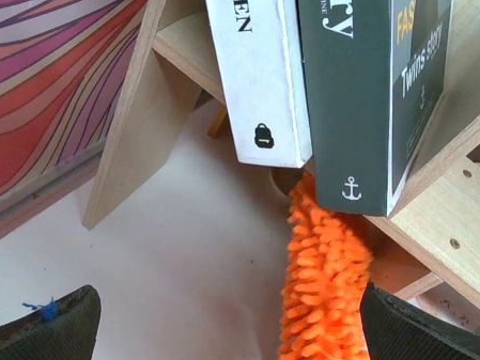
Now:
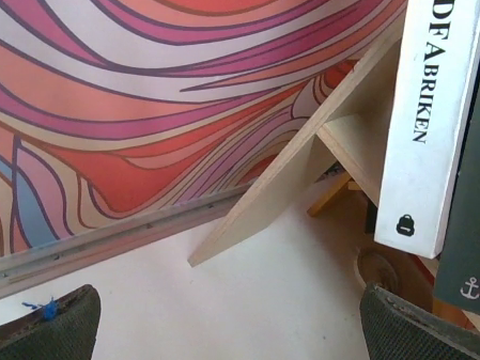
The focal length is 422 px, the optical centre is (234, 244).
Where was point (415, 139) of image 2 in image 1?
[240, 29]
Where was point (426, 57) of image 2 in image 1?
out of view
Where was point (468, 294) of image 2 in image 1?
[351, 195]
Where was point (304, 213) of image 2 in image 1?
[203, 136]
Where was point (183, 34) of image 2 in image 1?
out of view
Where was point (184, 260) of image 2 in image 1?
[78, 224]
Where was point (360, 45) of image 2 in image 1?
out of view
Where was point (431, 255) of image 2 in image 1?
[298, 164]
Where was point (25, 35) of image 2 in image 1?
out of view
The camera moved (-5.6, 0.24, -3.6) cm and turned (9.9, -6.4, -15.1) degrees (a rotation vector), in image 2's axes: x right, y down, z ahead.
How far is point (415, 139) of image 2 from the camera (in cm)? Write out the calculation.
In image 1: (240, 29)
Lens distortion: small
Corrected for the turn = (240, 29) rotated by (-9.9, 6.4, 15.1) degrees = (329, 125)
Shift in x = 329 − 415 = -86 px
Pixels from centre = 329 − 234 = 95 px
Depth = (focal length × move right − pixels from centre × move ahead) / shift = (422 × (-5.6) − 95 × (-3.6)) / (-86) = (-2363.2 − (-342)) / (-86) = -2021.2 / (-86) = 23.5 cm
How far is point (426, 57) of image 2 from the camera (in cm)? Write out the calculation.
In image 1: out of view, so can't triangulate
Depth by eye ≈ 21.5 cm
